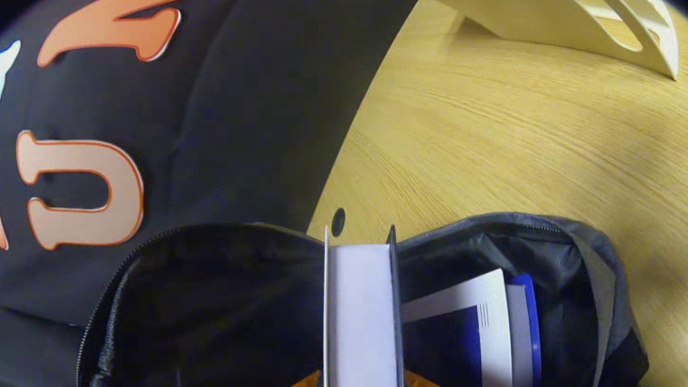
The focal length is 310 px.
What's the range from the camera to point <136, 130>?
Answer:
approximately 444 millimeters
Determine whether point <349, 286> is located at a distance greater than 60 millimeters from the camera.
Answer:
yep
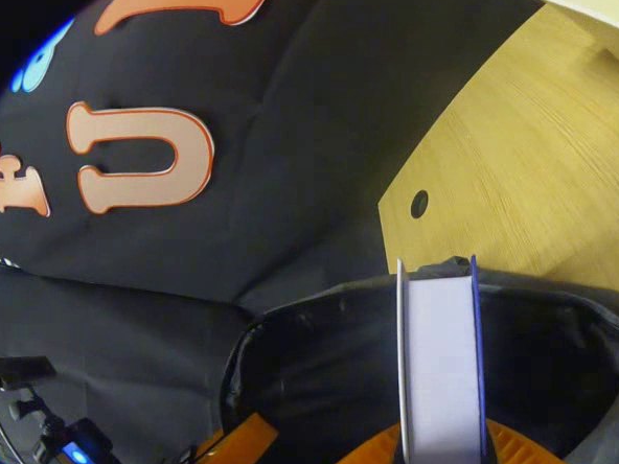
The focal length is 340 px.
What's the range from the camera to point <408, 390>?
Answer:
approximately 116 millimeters
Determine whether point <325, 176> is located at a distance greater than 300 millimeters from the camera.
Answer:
yep
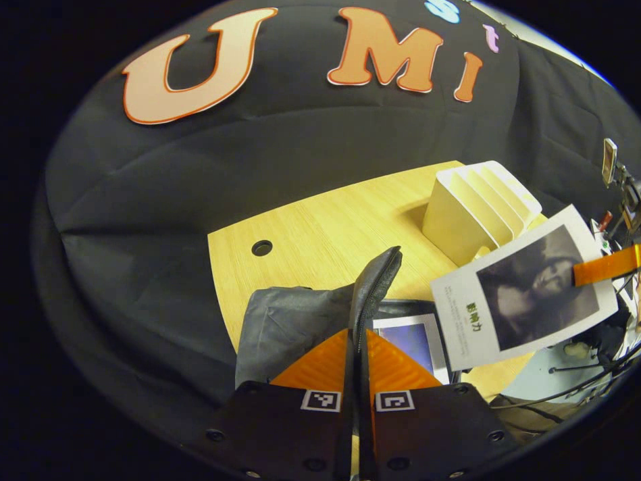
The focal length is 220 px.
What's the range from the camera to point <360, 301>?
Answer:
approximately 151 millimeters
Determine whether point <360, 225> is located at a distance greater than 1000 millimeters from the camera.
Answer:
nope
